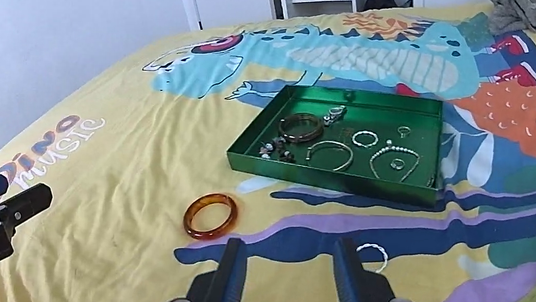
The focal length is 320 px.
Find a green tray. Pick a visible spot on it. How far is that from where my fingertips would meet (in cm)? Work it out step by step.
Where the fingertips would meet: pixel (293, 249), depth: about 12.9 cm
Green tray: pixel (377, 112), depth: about 54.3 cm
Forward = object depth - fingertip depth = 54.3 - 12.9 = 41.4 cm
Right of the fingertips: about 15.1 cm
Down from the fingertips: about -12.1 cm
Total distance = sqrt(forward^2 + right^2 + down^2) = sqrt(41.4^2 + 15.1^2 + (-12.1)^2) = 45.7 cm
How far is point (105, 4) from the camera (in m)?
1.729
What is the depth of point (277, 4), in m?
2.041
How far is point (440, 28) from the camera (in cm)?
87.4
